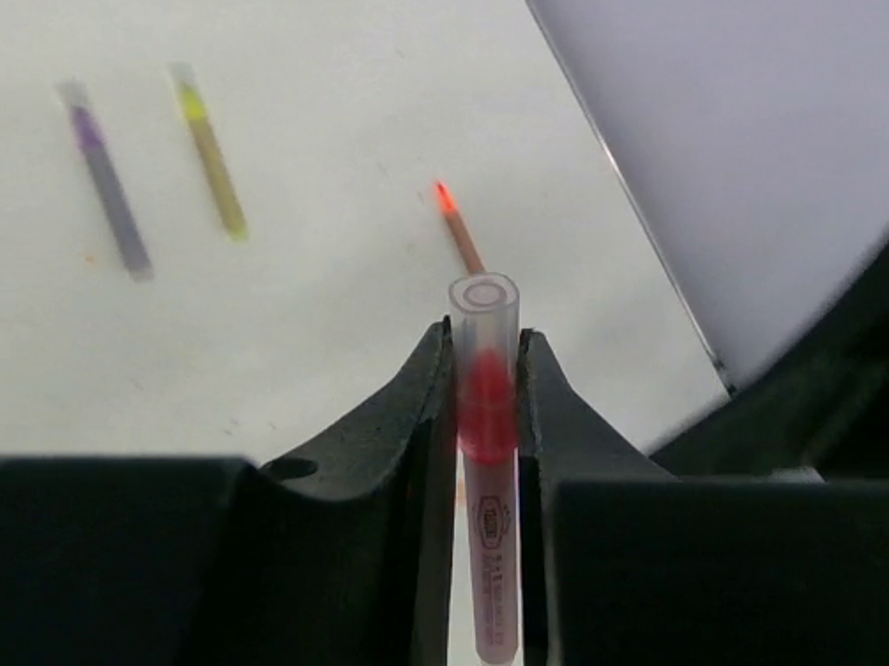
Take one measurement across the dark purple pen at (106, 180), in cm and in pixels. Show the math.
Real span ≈ 12.3 cm
Endpoints: (69, 83), (143, 278)
Span in the image = √((143 − 69)² + (278 − 83)²) = 209 px
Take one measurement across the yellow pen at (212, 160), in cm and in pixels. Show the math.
Real span ≈ 12.4 cm
Endpoints: (177, 63), (241, 239)
Span in the image = √((241 − 177)² + (239 − 63)²) = 187 px
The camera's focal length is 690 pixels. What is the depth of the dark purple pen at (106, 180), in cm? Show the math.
Depth = focal length × real span / span in the image = 690 × 12.3 / 209 = 40.6 cm
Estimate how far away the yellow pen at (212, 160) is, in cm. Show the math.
Depth = focal length × real span / span in the image = 690 × 12.4 / 187 = 45.8 cm
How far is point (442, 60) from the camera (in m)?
0.62
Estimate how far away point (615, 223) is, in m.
0.72
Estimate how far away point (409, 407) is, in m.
0.10
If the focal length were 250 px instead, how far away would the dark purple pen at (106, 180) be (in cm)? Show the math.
Depth = focal length × real span / span in the image = 250 × 12.3 / 209 = 14.7 cm
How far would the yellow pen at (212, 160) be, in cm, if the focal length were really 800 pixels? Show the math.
Depth = focal length × real span / span in the image = 800 × 12.4 / 187 = 53.0 cm
